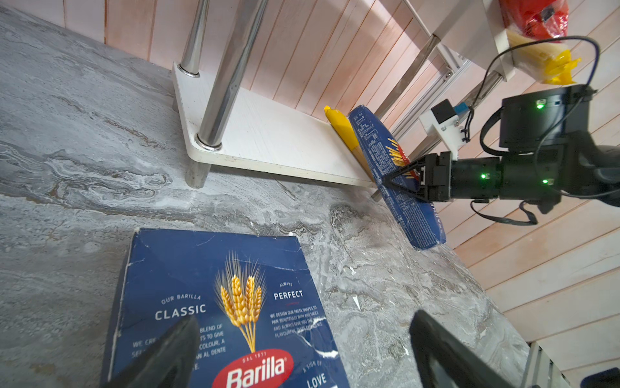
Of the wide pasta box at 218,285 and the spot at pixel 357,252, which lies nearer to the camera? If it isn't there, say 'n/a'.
wide pasta box at 218,285

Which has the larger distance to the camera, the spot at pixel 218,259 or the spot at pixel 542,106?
spot at pixel 542,106

